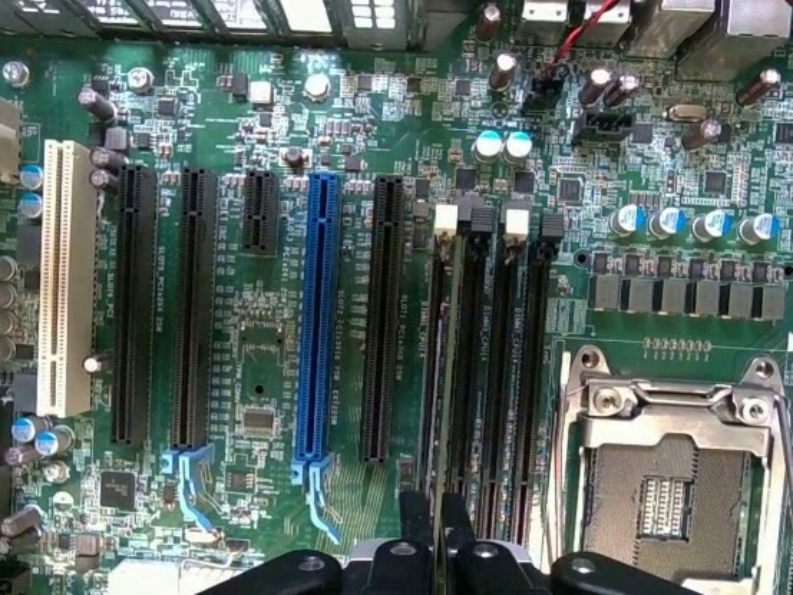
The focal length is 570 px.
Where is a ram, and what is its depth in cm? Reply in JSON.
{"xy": [442, 417], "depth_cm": 18.3}
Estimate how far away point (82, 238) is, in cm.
17.9
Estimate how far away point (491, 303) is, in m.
0.18
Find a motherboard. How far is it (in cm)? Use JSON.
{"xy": [261, 359], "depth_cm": 18.8}
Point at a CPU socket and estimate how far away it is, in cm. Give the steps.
Location: (668, 488)
Opposite edges: (549, 474), (786, 489)
Apparent size = sqrt((786 - 549)**2 + (489 - 474)**2) = 237 px
True size ~ 7.7 cm
Depth = focal length * true size / apparent size = 570 * 7.7 / 237 = 18.5 cm
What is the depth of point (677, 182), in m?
0.18
